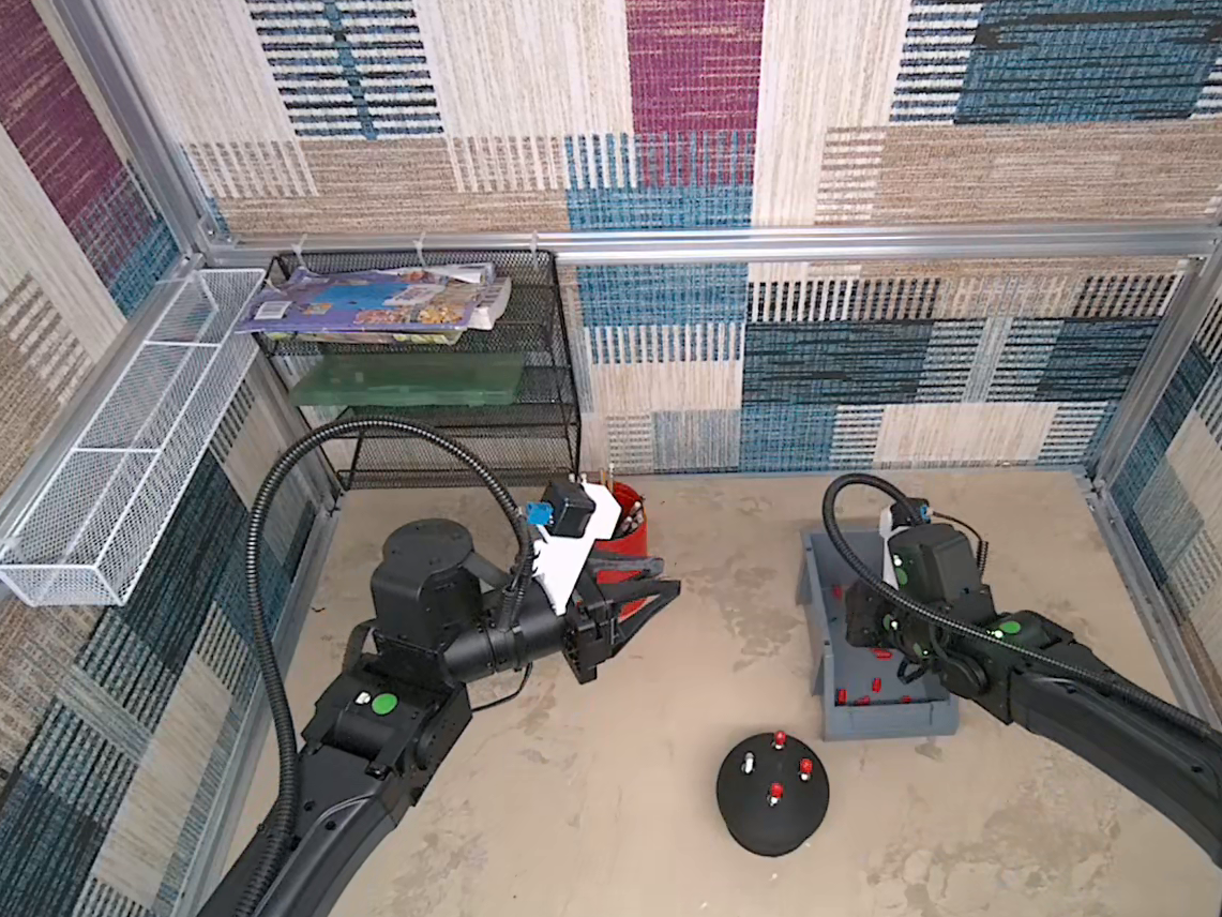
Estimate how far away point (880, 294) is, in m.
1.044
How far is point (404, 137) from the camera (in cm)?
86.5
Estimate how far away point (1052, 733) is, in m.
0.584
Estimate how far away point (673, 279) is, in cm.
101.8
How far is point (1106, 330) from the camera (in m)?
1.085
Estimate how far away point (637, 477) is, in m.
1.265
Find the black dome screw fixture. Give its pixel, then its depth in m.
(774, 788), 0.791 m
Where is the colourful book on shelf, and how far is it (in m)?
(421, 303), 0.836 m
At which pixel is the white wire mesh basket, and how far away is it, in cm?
(86, 532), 71.8 cm
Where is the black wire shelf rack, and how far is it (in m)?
(478, 411), 1.177 m
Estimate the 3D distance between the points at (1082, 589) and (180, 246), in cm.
119.8
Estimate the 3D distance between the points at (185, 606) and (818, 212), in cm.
85.9
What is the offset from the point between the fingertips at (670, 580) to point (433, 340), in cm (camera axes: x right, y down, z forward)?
-23.8, -23.3, 14.6
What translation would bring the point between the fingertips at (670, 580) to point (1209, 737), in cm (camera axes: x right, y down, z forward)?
33.7, 9.4, -15.2
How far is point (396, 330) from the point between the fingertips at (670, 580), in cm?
39.5
